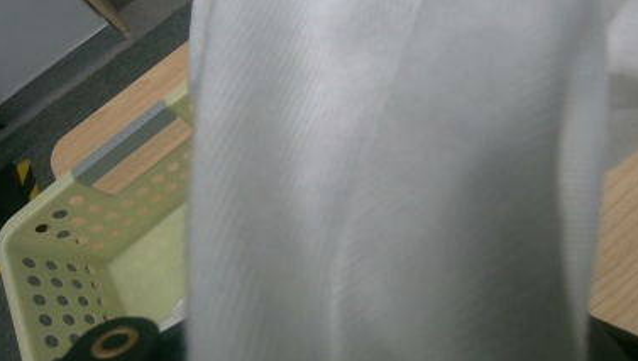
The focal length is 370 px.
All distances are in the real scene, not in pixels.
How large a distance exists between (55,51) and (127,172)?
133.9cm

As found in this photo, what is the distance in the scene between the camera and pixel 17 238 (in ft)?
0.81

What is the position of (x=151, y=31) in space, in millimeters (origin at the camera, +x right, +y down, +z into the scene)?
(-602, -536, 1340)

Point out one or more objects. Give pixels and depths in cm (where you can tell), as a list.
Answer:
- basket [60,239]: 26.9 cm
- cloth [391,188]
- grey strip [124,151]: 25.3 cm

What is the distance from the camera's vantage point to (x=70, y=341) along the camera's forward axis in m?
0.23

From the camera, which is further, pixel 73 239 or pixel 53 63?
pixel 53 63

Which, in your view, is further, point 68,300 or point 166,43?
point 166,43

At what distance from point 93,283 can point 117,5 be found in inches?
59.34

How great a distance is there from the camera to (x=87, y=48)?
1327mm

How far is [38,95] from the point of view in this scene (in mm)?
1346

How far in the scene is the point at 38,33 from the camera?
121.6cm

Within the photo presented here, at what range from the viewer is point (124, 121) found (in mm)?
372

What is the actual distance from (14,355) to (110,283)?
1.07m

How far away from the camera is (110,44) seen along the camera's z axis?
53.69 inches

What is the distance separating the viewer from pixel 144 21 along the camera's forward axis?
4.492 ft

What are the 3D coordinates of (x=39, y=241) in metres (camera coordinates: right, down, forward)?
(-0.195, 0.043, 0.258)

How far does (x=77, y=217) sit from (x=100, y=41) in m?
1.34

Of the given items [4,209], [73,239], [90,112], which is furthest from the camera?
[90,112]
